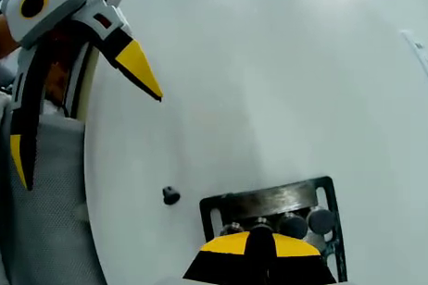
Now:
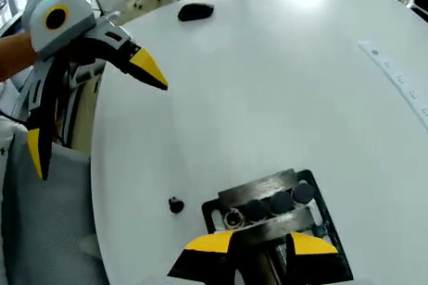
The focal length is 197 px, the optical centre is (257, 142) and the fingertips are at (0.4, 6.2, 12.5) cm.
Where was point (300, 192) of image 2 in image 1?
[318, 222]
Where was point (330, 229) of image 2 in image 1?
[338, 247]
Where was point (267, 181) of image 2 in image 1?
[280, 194]
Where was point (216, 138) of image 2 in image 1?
[226, 123]
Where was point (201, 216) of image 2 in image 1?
[198, 212]
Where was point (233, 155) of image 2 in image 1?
[244, 151]
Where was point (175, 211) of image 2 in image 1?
[169, 202]
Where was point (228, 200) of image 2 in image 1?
[233, 208]
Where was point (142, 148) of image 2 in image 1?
[138, 126]
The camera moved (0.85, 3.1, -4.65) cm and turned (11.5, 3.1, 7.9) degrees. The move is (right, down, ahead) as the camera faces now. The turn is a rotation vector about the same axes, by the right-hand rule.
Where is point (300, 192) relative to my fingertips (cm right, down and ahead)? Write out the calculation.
Match in image 1: (318, 222)
Lens distortion: significant, but it mostly cancels in the depth
Corrected for the turn = (318, 222) rotated by (-11.5, -3.1, -7.9) degrees = (326, 261)
Disparity in y = 261 - 192 = 69 px
Pixels from centre = 261 - 142 = 119 px
Depth = (focal length × move down - pixels from centre × move ahead) / disparity = (197 × 3.1 - 119 × (-4.65)) / 69 = (610.7 - (-553.35)) / 69 = 1164.05 / 69 = 16.9 cm
Right of the camera ≈ 3.8 cm
Down from the camera ≈ 4.5 cm
From the fingertips = (right, down, depth) - fingertips = (3.8, 4.5, 16.9) - (0.4, 6.2, 12.5) = (3.4, -1.7, 4.4) cm
Between the fingers? no
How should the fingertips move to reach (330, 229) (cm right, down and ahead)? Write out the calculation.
Match in image 1: (338, 247)
Lens distortion: too large to triangulate
Depth by eye ≈ 19.9 cm
Right of the camera ≈ 8.3 cm
Down from the camera ≈ 9.9 cm
From the fingertips = (right, down, depth) - fingertips = (8.3, 9.9, 19.9) - (0.4, 6.2, 12.5) = (7.9, 3.7, 7.4) cm
Between the fingers? no
